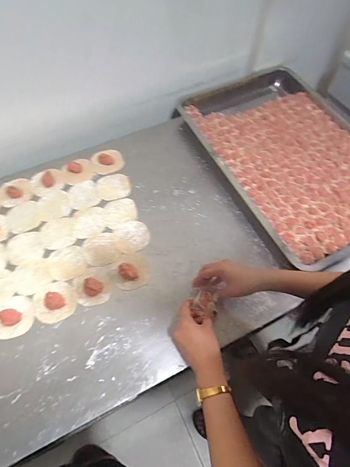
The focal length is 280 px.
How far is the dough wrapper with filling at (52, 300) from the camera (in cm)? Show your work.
Opposite edges: (32, 302), (77, 302)
Actual span: about 9.0 cm
Span in the image = 77 - 32 = 45 px
Depth = focal length * actual span / span in the image = 280 * 9.0 / 45 = 56.0 cm
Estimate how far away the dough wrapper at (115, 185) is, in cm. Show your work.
Opposite edges: (96, 187), (131, 187)
Actual span: about 8.9 cm
Span in the image = 131 - 96 = 35 px
Depth = focal length * actual span / span in the image = 280 * 8.9 / 35 = 71.2 cm
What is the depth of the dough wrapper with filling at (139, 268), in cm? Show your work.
Opposite edges: (109, 271), (150, 271)
Actual span: about 8.5 cm
Span in the image = 150 - 109 = 41 px
Depth = focal length * actual span / span in the image = 280 * 8.5 / 41 = 58.0 cm
